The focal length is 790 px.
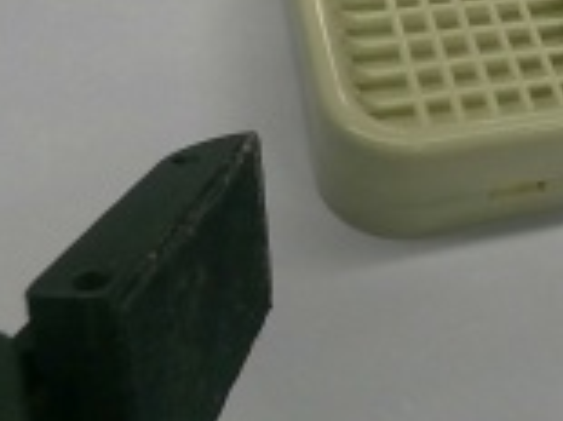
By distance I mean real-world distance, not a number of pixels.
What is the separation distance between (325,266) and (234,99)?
0.181ft

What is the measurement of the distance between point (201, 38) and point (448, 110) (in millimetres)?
76

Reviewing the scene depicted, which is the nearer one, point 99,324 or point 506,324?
point 99,324

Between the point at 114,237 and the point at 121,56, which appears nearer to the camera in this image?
the point at 114,237

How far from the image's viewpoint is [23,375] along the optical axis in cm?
7.5

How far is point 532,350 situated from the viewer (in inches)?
6.71

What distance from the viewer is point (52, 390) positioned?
75mm

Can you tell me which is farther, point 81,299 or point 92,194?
point 92,194

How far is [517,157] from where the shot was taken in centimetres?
16.6

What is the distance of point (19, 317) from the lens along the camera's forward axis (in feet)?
0.610

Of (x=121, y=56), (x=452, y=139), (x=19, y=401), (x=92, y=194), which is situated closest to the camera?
(x=19, y=401)

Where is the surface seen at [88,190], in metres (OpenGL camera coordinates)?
(-0.044, 0.005, -0.203)

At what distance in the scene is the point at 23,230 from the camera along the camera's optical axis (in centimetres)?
19.9

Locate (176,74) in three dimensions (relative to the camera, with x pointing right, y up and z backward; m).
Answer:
(-0.027, 0.037, -0.221)

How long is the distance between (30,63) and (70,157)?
0.114 feet

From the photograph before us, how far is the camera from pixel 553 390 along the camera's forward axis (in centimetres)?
16.5

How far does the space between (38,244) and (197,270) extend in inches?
4.76

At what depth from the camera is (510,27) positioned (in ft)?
0.660

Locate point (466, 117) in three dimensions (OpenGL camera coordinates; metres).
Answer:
(0.045, 0.022, -0.186)

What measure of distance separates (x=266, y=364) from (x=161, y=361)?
100 mm

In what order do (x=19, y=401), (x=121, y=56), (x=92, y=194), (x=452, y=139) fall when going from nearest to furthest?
(x=19, y=401) < (x=452, y=139) < (x=92, y=194) < (x=121, y=56)

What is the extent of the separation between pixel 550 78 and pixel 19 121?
134 mm

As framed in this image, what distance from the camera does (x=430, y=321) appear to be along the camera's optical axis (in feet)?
0.579
